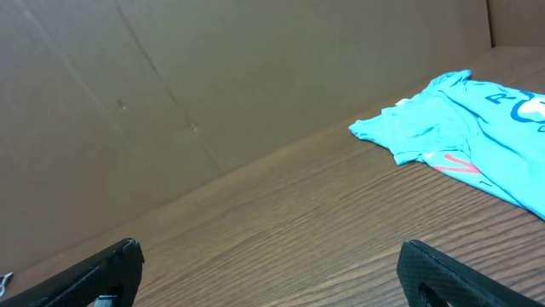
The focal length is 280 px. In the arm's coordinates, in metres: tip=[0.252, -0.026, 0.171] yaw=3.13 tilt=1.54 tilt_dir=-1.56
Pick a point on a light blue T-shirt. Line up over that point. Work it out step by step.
Light blue T-shirt: at (466, 128)
Going straight down, the gripper lands: below the picture
Gap right in the picture ≈ 0.226 m
Gap up in the picture ≈ 0.306 m
Picture right, in the arm's axes = (cos(yaw), sin(yaw)) = (cos(3.13), sin(3.13)) = (-1.000, 0.012)
Picture up, in the arm's axes = (-sin(yaw), cos(yaw)) = (-0.012, -1.000)
Move = gap right × picture right + gap up × picture up = 0.226 × (-1.000, 0.012) + 0.306 × (-0.012, -1.000) = (-0.230, -0.303) m
Target = tip + move = (0.252, -0.026) + (-0.230, -0.303) = (0.022, -0.329) m
Distance to move = √((-0.230)² + (-0.303)²) = 0.380 m
Lined up already (within 0.02 m)? 0.380 ≥ 0.02, so no
